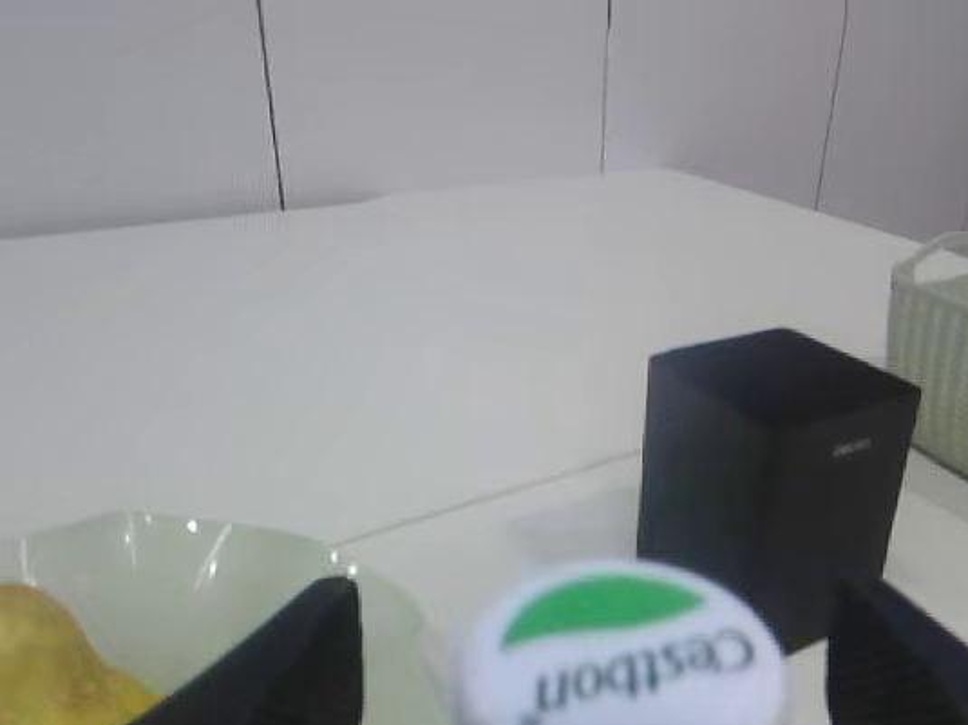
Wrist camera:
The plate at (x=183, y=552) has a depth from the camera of 13.2 inches.
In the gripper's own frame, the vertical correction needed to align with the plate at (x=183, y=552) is 3.9 inches down.
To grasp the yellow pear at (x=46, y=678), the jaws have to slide left.
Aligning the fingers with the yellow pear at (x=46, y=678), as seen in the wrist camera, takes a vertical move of 2.9 inches down.
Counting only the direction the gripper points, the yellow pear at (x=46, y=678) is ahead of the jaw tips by 3.3 inches.
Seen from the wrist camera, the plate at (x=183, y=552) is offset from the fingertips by 5.9 inches left.
